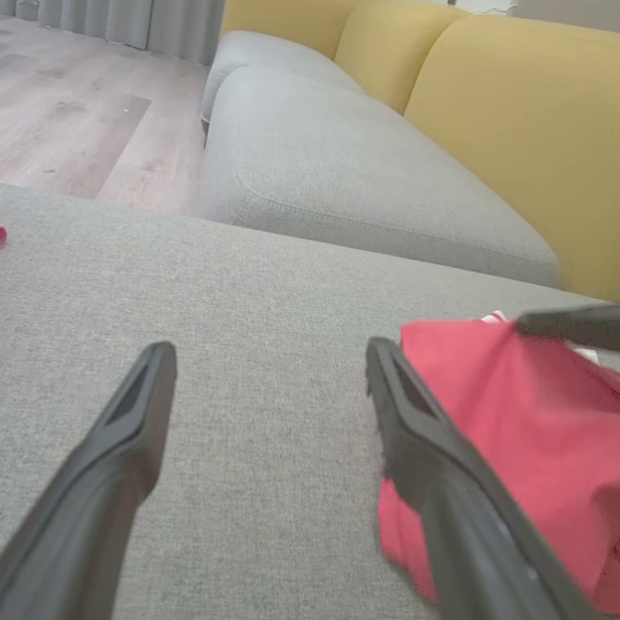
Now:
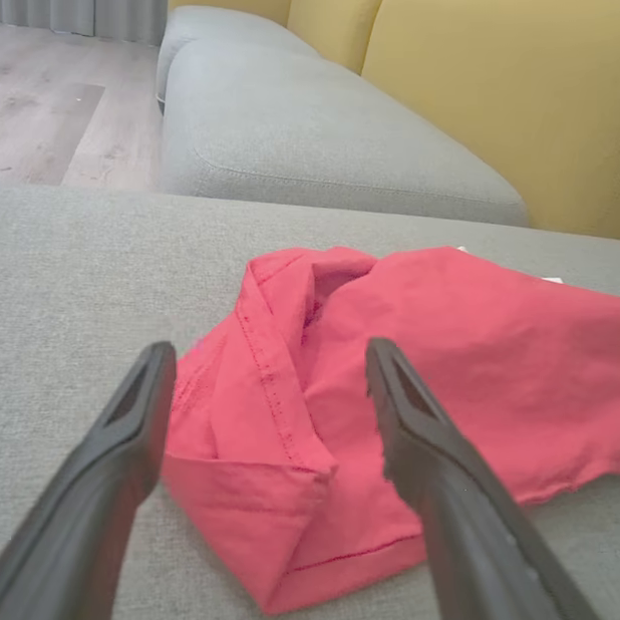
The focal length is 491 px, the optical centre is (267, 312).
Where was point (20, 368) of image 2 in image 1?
[64, 389]
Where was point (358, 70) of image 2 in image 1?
[401, 111]
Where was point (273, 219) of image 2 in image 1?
[313, 259]
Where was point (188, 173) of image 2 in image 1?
[229, 199]
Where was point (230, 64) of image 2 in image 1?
[278, 94]
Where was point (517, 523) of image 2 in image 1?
on the gripper
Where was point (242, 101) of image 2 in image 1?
[288, 133]
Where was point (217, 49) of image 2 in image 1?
[266, 78]
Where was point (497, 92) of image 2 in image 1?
[539, 149]
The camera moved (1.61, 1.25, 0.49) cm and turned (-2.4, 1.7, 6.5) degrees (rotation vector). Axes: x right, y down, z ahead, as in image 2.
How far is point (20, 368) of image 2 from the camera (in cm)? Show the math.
Same point in image 1: (64, 389)
Lens distortion: small
Corrected for the turn = (64, 389) rotated by (2.4, -1.7, -6.5) degrees = (57, 392)
Disparity in x = 57 - 20 = 37 px
Pixels from centre = 57 - 267 = -210 px
Depth = (focal length × move right - pixels from centre × move ahead) / disparity = (491 × 1.61 - (-210) × 0.49) / 37 = (790.51 - (-102.9)) / 37 = 893.41 / 37 = 24.1 cm
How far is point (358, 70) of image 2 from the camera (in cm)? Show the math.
Same point in image 1: (401, 111)
Lens distortion: small
Corrected for the turn = (401, 111) rotated by (2.4, -1.7, -6.5) degrees = (363, 75)
Disparity in x = 363 - 358 = 5 px, too small to triangulate
Depth by eye ≈ 165.0 cm
